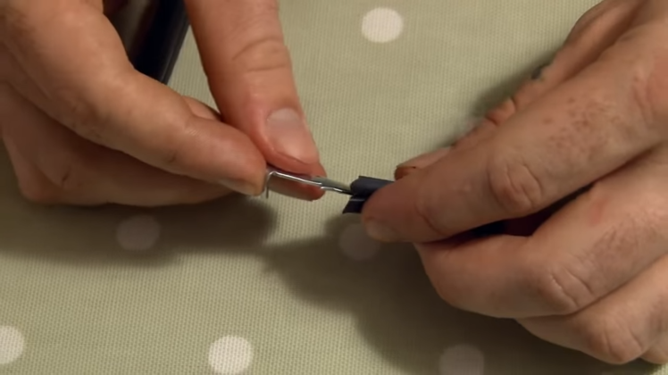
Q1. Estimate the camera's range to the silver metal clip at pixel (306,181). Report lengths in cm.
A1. 28.5 cm, roughly.

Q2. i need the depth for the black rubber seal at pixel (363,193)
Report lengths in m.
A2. Depth: 0.285 m.

